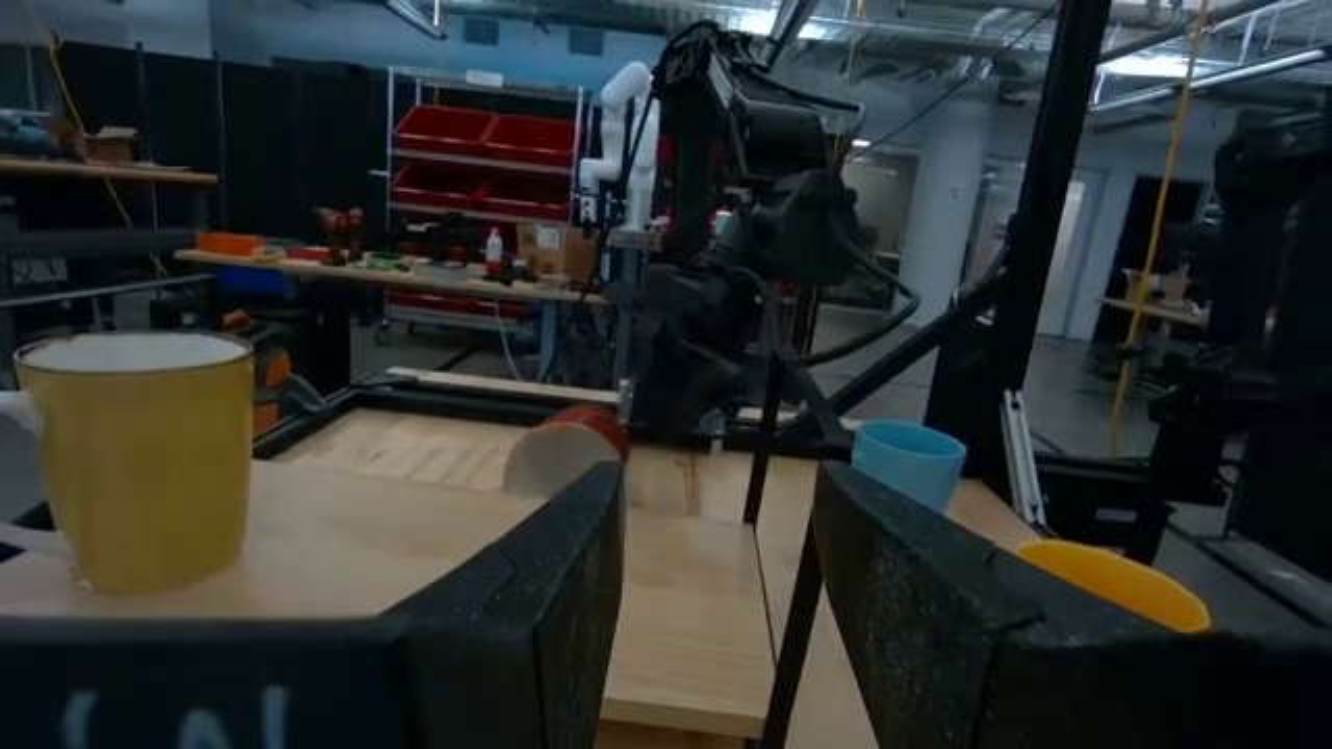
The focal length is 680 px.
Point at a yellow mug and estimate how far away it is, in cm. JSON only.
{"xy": [132, 404], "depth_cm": 30.2}
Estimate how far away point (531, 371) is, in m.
3.51
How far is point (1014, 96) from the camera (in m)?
4.37
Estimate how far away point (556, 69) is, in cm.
454.1
